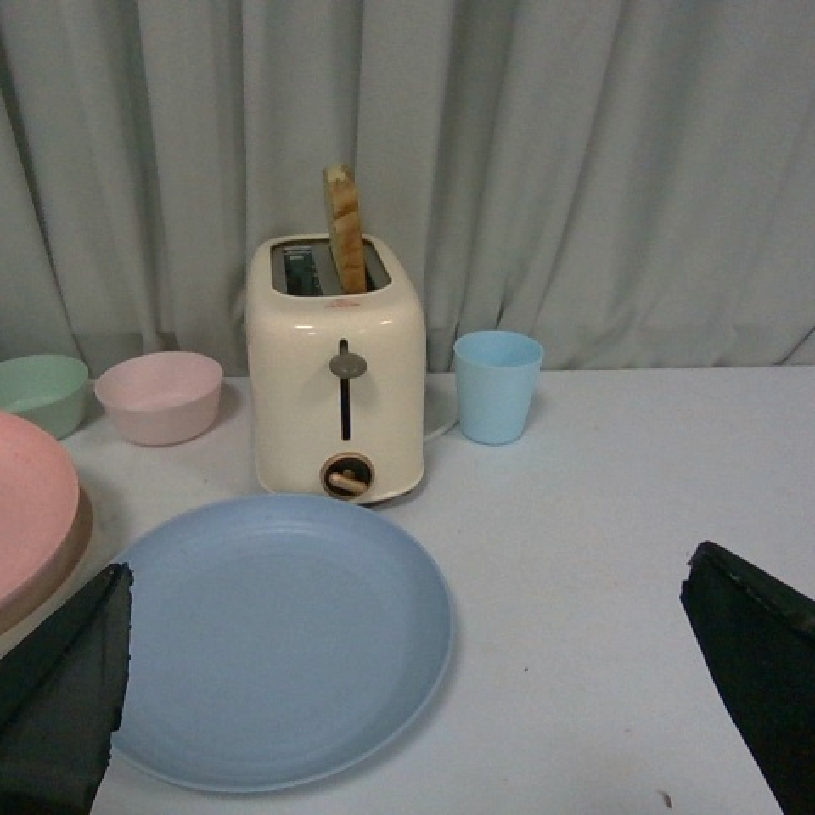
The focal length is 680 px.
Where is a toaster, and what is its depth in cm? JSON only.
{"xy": [337, 360], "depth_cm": 45.1}
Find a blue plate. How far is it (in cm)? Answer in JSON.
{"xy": [292, 618], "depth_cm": 42.9}
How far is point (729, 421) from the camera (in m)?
0.625
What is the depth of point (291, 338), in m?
0.460
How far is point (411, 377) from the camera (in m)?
0.488
